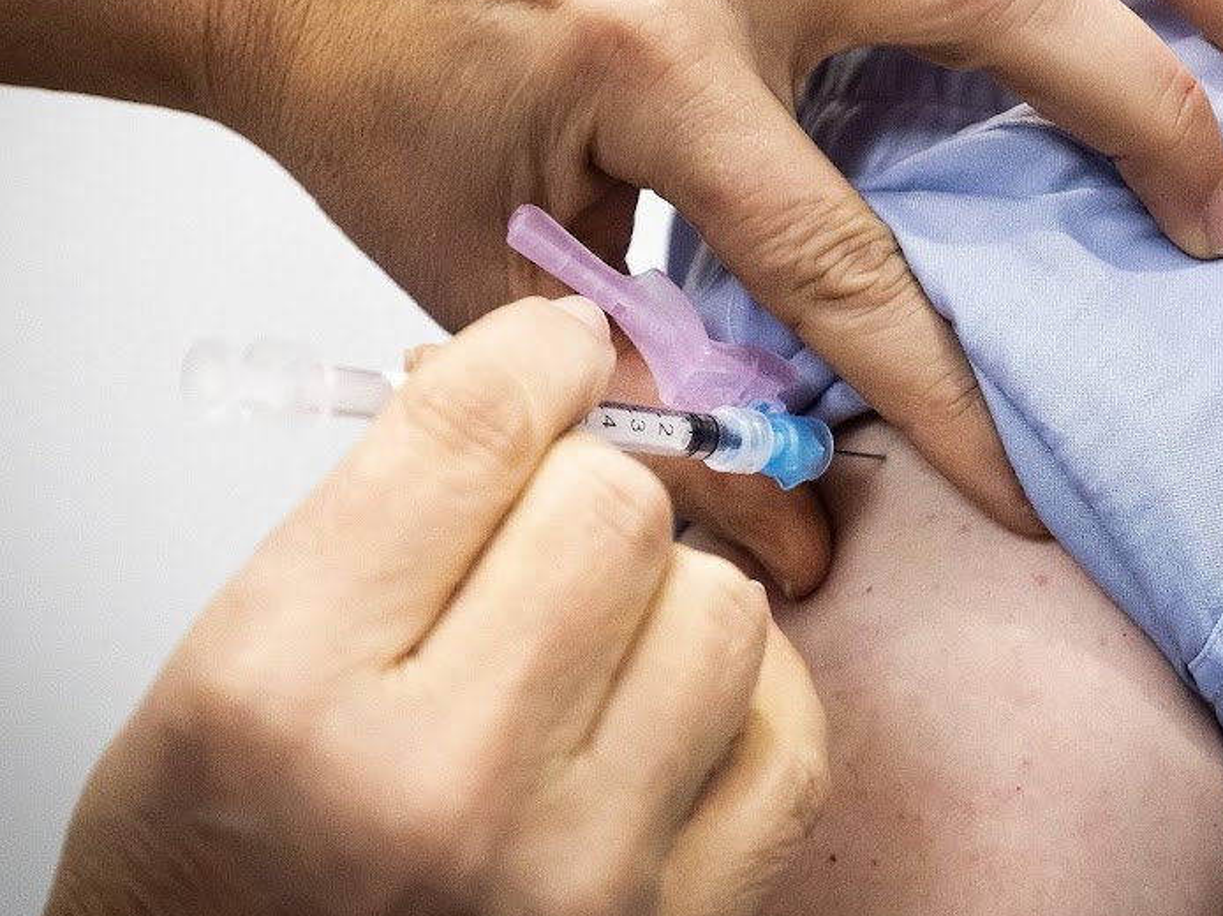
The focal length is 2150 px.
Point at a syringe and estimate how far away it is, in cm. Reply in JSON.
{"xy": [610, 420], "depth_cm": 36.9}
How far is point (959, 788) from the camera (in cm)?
37.4
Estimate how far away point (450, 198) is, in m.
0.435
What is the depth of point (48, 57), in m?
0.469
